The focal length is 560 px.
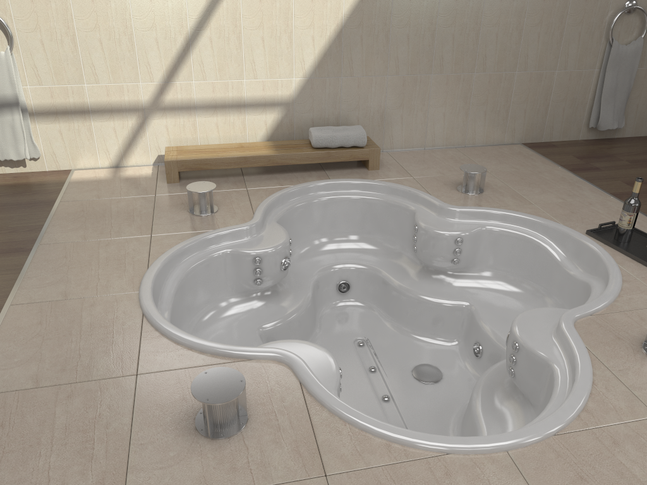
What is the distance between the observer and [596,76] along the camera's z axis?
391cm

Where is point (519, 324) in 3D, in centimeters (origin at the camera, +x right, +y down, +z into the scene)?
(75, 31, 213)

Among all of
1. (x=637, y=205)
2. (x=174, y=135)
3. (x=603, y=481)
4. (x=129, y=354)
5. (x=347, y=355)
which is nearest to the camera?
(x=603, y=481)

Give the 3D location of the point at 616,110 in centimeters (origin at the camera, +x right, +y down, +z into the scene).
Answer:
(208, -94, 398)

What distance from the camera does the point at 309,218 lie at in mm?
3221

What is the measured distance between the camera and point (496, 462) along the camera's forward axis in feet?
4.88

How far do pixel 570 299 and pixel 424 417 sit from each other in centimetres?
90

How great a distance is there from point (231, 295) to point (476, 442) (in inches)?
60.0

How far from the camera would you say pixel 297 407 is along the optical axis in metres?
1.66

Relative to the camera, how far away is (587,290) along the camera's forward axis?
2.47 m

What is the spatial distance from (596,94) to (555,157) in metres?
0.62

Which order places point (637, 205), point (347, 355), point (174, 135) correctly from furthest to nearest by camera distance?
point (174, 135)
point (347, 355)
point (637, 205)

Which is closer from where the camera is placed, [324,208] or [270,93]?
[324,208]

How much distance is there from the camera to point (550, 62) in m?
3.78

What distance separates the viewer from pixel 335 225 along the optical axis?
10.9ft

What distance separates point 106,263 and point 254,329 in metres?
0.73

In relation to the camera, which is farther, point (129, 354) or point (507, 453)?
point (129, 354)

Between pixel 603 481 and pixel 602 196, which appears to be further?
pixel 602 196

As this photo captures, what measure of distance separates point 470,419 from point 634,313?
0.74 m

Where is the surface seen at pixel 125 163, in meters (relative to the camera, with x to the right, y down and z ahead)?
(-1.22, -0.49, 3.46)

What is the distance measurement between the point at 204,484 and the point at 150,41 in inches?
102

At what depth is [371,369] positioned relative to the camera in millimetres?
2782

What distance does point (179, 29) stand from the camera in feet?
10.5
